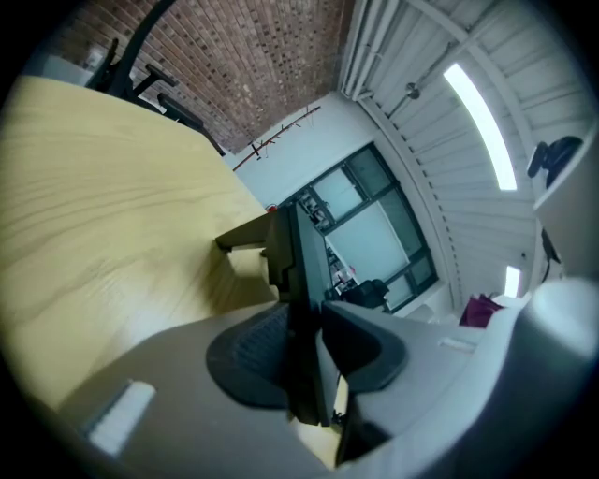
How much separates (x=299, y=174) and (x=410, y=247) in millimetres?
2620

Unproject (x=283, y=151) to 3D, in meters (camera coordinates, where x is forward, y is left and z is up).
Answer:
(2.086, 0.278, 1.378)

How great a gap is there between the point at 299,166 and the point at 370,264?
2.229 meters

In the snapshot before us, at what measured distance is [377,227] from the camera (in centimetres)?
245.7

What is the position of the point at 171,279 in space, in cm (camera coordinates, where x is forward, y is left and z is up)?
(8.7, 10.2, -3.5)

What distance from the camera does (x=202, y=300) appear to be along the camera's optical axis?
0.336ft

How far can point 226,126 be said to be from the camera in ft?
4.517

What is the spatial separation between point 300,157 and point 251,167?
2.751ft

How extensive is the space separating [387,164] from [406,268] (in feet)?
6.948

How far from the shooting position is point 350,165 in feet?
7.578

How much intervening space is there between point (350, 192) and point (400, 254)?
1635 mm

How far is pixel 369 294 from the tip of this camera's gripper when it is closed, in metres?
2.228

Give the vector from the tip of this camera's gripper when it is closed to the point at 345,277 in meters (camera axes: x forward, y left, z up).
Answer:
(2.390, -0.838, -0.722)

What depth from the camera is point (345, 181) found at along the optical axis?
2373 mm

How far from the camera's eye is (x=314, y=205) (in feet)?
8.084

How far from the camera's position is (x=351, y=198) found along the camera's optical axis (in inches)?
95.26

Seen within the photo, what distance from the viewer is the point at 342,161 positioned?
2.281 metres

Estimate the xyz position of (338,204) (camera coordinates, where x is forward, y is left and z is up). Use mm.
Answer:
(2451, -682, 564)

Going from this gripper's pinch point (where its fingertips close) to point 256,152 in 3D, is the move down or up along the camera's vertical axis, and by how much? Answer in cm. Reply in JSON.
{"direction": "up", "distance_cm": 103.1}

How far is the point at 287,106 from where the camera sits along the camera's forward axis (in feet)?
5.423

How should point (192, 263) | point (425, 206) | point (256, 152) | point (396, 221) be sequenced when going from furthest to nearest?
1. point (396, 221)
2. point (425, 206)
3. point (256, 152)
4. point (192, 263)

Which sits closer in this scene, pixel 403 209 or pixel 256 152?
pixel 256 152

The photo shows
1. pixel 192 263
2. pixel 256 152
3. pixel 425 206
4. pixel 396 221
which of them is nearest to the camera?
pixel 192 263

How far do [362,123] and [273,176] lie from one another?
1.772 metres

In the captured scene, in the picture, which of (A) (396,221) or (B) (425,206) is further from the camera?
(A) (396,221)

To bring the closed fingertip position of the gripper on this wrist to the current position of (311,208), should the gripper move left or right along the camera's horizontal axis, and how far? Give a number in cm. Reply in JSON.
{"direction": "right", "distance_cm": 18.6}
